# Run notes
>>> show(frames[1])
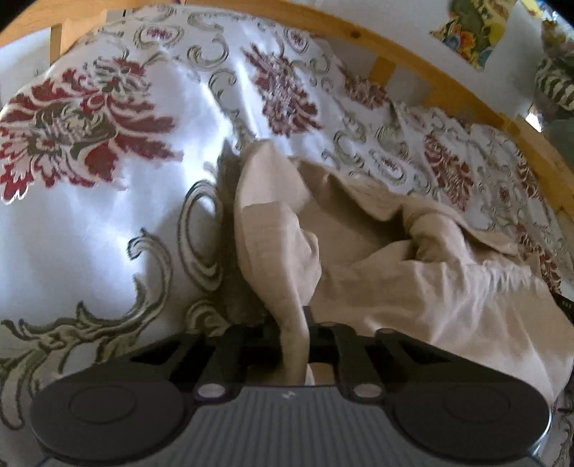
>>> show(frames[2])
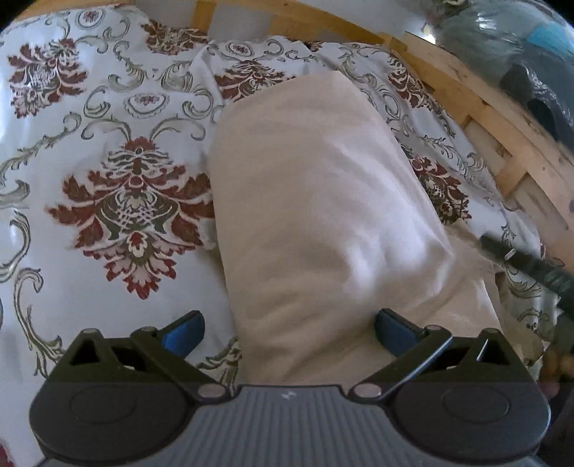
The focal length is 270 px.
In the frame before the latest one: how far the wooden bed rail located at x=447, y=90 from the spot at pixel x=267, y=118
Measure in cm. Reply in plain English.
It's about 59.9cm.
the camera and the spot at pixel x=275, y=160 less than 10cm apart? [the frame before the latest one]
No.
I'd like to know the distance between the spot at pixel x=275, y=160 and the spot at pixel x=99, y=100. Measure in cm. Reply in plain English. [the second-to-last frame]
Looks like 15.3cm.
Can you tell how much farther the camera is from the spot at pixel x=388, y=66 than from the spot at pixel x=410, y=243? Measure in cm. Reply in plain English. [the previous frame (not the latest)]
My estimate is 29.5cm.
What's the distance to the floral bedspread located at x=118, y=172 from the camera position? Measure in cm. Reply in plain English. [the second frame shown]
20.7cm or so.
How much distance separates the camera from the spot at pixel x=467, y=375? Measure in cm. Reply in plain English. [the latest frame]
5.7cm.
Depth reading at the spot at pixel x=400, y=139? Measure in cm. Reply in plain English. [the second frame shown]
40.2cm, roughly.
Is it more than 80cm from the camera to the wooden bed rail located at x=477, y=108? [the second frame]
No.
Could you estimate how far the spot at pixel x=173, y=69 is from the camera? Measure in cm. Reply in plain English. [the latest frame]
Roughly 33.9cm from the viewpoint.
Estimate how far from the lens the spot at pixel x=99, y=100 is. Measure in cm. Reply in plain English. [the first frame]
Roughly 13.9cm from the viewpoint.
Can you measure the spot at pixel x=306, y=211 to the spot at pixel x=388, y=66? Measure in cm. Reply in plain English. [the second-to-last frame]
I'd say 54.9cm.
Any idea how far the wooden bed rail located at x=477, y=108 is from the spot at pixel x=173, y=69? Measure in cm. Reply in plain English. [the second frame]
About 62.7cm.
